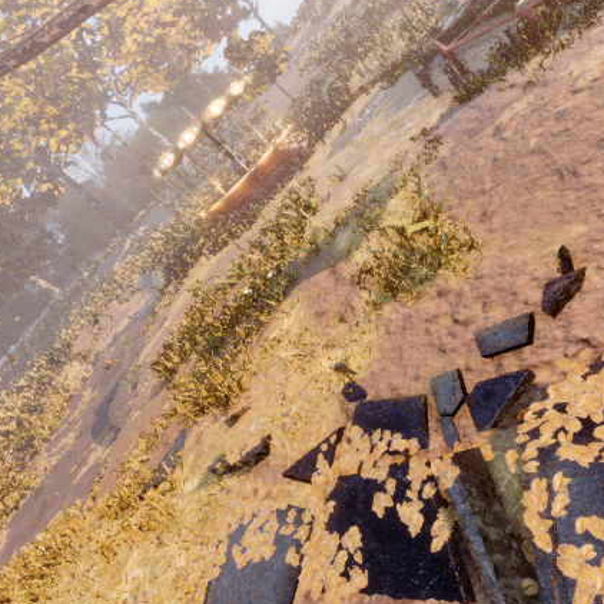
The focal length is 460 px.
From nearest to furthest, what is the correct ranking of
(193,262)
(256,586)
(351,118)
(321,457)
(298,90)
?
(256,586), (321,457), (351,118), (193,262), (298,90)

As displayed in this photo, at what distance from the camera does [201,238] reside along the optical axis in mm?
26458

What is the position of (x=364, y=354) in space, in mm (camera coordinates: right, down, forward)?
(927, 753, 6748)

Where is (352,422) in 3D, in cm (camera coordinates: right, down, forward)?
(63, 146, 564)

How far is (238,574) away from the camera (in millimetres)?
5506

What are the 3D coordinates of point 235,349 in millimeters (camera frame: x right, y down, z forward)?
(-1433, 1021, 10143)

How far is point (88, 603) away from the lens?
711 cm

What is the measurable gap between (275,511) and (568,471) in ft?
11.9

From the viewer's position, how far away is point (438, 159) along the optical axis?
9.04 m

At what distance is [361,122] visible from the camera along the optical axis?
1880 centimetres

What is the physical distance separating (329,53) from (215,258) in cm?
2835

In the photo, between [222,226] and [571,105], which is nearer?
[571,105]

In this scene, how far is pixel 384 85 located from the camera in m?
21.1

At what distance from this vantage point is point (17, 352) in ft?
217

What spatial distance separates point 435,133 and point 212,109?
17.0 metres

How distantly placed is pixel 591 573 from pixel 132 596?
6.05 m

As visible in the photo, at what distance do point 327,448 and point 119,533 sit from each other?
4377mm

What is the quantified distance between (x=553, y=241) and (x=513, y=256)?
0.51 metres

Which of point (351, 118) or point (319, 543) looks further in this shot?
point (351, 118)

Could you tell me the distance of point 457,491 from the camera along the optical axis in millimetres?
3724

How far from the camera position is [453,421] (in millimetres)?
4480

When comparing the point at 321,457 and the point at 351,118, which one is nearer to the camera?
the point at 321,457

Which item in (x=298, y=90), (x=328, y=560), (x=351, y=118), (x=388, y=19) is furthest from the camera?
(x=298, y=90)
